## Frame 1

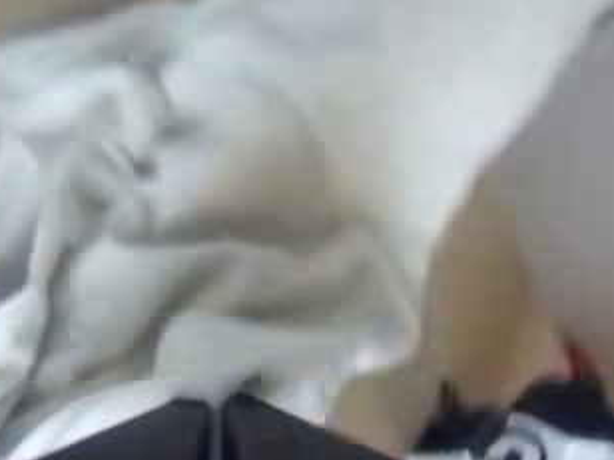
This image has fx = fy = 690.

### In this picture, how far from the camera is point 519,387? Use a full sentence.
Measured from the camera, point 519,387 is 0.650 metres away.

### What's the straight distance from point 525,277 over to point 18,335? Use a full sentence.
The segment joining point 525,277 and point 18,335 has a length of 0.550 metres.

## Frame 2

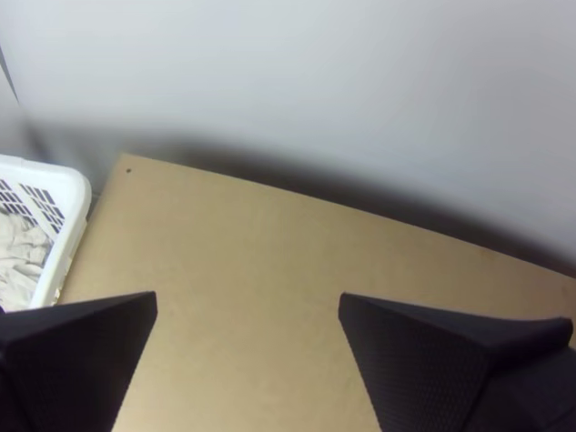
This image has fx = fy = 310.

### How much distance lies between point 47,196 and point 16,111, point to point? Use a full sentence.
Point 16,111 lies at a distance from point 47,196 of about 0.361 metres.

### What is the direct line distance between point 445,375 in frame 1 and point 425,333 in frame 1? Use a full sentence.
Taking depth into account, point 445,375 in frame 1 and point 425,333 in frame 1 are 0.042 metres apart.

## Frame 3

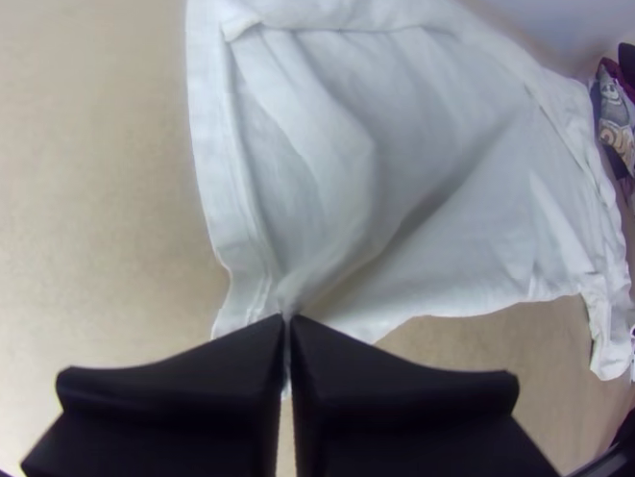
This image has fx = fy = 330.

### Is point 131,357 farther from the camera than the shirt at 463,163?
No

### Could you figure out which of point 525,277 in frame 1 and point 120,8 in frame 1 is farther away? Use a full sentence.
Checking point 525,277 in frame 1 against point 120,8 in frame 1, the farther from the camera turns out to be point 525,277 in frame 1.

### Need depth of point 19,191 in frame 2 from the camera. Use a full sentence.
Point 19,191 in frame 2 sits 0.375 metres from the camera.

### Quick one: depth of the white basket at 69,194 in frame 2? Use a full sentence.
Looking through the camera, the white basket at 69,194 in frame 2 is about 0.333 metres away.

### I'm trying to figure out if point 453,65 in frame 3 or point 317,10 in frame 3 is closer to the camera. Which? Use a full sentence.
In the depth comparison of point 453,65 in frame 3 and point 317,10 in frame 3, the closer one is point 317,10 in frame 3.

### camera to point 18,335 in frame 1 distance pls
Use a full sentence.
Along the camera's viewing axis, point 18,335 in frame 1 is 0.295 metres out.

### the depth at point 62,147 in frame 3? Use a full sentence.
Point 62,147 in frame 3 appears at a camera distance of 0.117 metres.

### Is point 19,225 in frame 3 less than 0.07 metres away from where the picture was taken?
No

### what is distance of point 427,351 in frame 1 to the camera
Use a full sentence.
Measured from the camera, point 427,351 in frame 1 is 0.564 metres away.

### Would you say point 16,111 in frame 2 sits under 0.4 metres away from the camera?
No

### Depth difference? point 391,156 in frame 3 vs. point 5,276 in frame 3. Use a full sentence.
From the viewpoint, point 391,156 in frame 3 is farther than point 5,276 in frame 3 by approximately 0.098 metres.

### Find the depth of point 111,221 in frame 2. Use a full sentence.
Along the camera's viewing axis, point 111,221 in frame 2 is 0.343 metres out.

